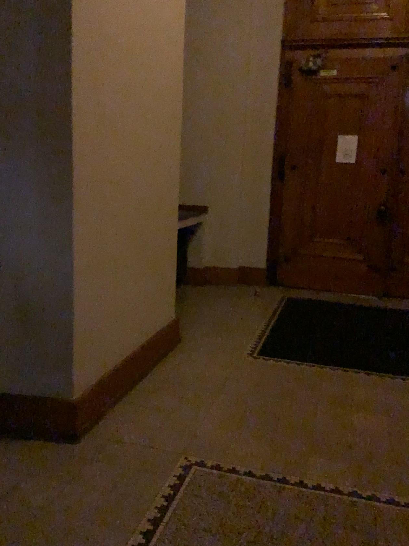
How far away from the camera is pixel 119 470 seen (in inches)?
95.2

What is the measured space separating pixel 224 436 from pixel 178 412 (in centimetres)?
37

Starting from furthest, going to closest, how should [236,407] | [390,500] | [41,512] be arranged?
[236,407], [390,500], [41,512]

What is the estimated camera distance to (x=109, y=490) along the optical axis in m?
2.27

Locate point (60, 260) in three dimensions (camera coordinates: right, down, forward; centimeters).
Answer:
(-71, -6, 255)

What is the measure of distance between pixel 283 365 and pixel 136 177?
1712 millimetres

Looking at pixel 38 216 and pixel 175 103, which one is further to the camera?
pixel 175 103

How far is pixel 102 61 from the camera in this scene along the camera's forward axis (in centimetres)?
259

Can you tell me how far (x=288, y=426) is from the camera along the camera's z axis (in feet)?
9.49

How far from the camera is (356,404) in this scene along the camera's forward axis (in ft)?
10.5

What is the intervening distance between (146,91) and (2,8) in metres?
1.05

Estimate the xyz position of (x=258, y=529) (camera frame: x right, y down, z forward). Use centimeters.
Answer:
(21, 101, 209)

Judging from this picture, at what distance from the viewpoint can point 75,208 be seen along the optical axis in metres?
2.56

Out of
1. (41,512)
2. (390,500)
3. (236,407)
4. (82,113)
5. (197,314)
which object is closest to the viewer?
(41,512)

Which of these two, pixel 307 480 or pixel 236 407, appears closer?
pixel 307 480

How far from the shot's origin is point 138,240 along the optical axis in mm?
3338

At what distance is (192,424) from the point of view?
9.44 feet

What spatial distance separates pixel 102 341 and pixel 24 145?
44.8 inches

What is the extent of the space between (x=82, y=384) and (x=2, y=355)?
1.49ft

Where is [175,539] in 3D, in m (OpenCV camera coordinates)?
(-0.11, 1.01, 2.02)

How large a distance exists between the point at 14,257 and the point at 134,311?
97 centimetres

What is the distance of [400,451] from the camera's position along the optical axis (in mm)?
2686
